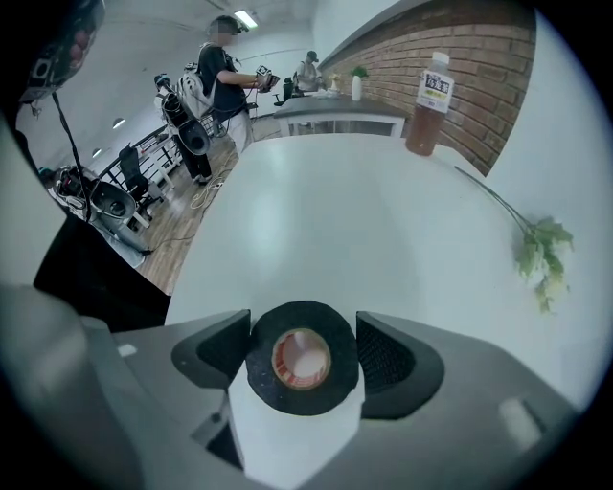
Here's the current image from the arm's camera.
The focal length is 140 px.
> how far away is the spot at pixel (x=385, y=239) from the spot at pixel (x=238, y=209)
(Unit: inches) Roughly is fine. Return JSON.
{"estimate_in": 8}
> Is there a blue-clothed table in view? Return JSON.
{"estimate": false}
